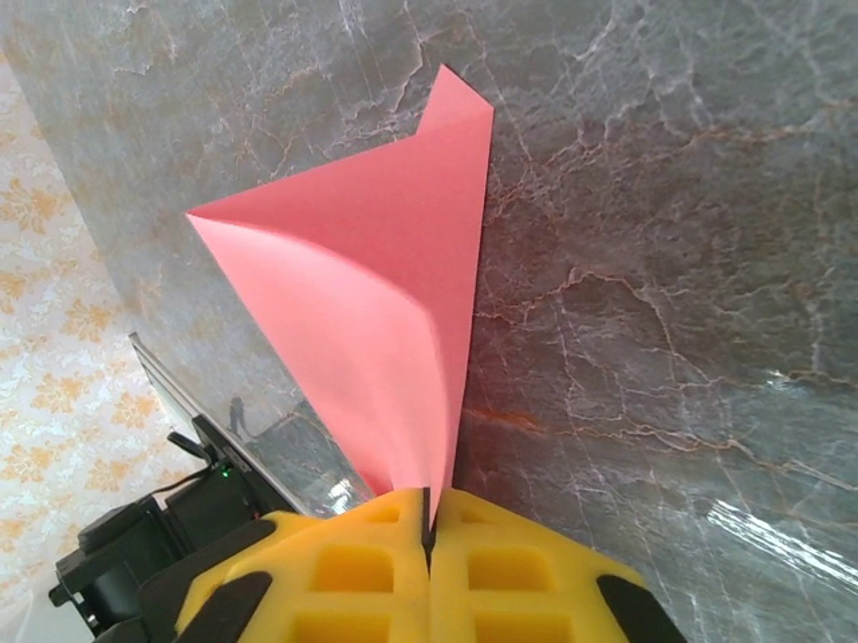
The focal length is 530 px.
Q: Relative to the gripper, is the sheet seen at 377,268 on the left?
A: Yes
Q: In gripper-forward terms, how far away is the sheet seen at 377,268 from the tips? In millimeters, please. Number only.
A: 39
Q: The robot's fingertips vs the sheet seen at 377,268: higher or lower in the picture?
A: Lower
